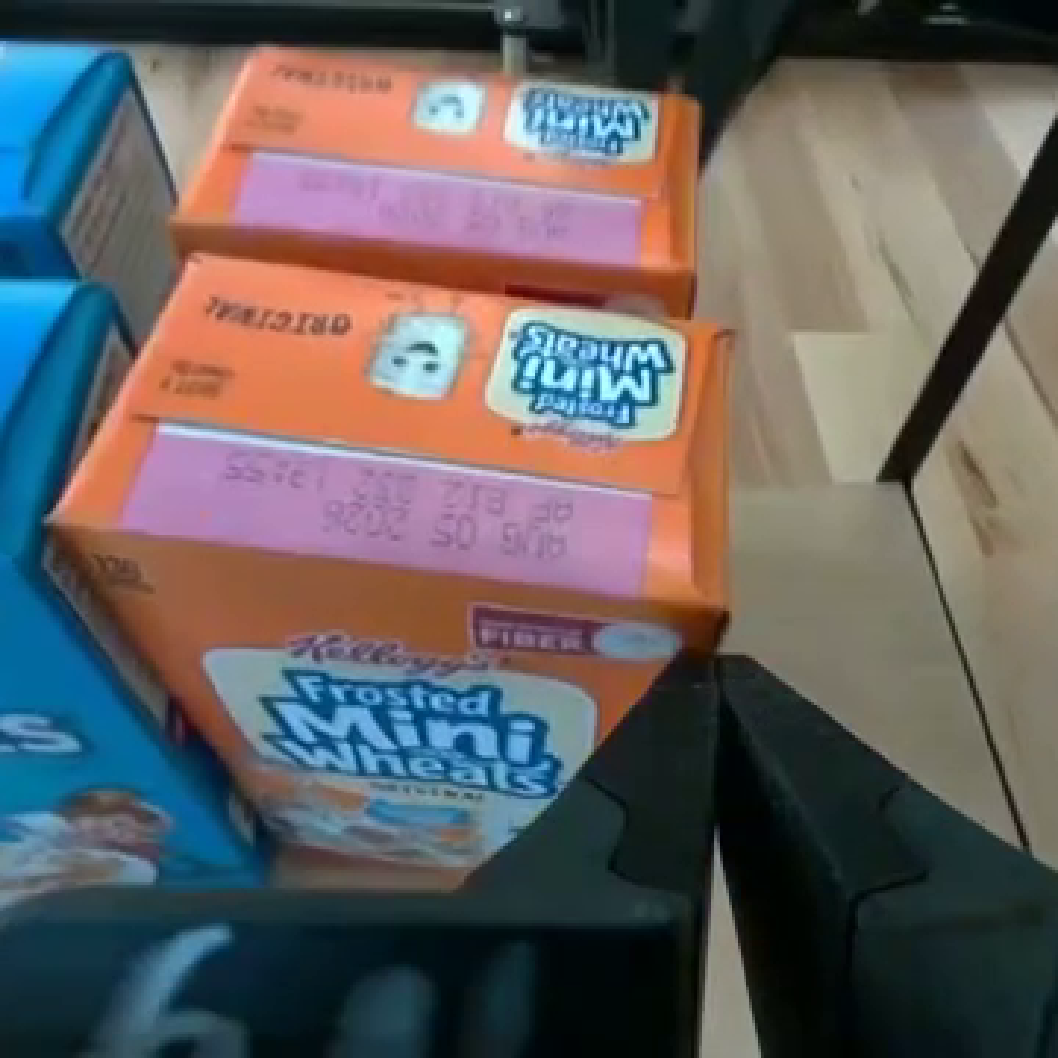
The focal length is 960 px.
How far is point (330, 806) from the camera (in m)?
0.158
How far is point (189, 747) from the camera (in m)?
0.139
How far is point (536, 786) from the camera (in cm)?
14.0
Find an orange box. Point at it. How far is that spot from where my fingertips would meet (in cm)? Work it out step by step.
Where the fingertips would meet: at (724, 704), depth ≈ 11.0 cm
Orange box: at (442, 177), depth ≈ 13.1 cm
Ahead = object depth - fingertip depth = 13.1 - 11.0 = 2.1 cm
Right of the fingertips ≈ -3.7 cm
Down from the fingertips ≈ -6.9 cm
Total distance = sqrt(ahead^2 + right^2 + down^2) = sqrt(2.1^2 + (-3.7)^2 + (-6.9)^2) = 8.1 cm
